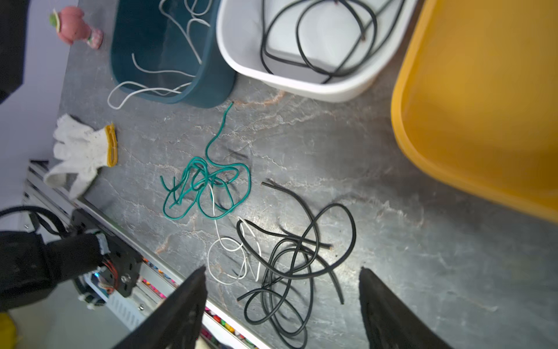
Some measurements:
I'm trying to aim at the blue bin at x=148, y=35 — tell me the sideways and up/down shift. (in centimeters) A rough figure will do.

19 cm left / 12 cm up

Does the white bin at x=330, y=33 appear on the left or right relative to the tool tip?

right

Along the gripper's forward direction, how far do the fingertips have left to the blue bin at x=148, y=35? (in centimeters) A rough figure will do.

about 27 cm

How far laterally do the gripper fingers have to travel to be aligned with the yellow tub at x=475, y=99? (in centimeters) A rough figure will do.

17 cm right

If the hand keeps moving straight where it points, how far until the fingertips are level with the white bin at x=330, y=33? (in centimeters) A rough figure will do.

about 19 cm

how far forward must the claw go to be level with the yellow tub
(in centimeters) A rough figure will do.

about 11 cm

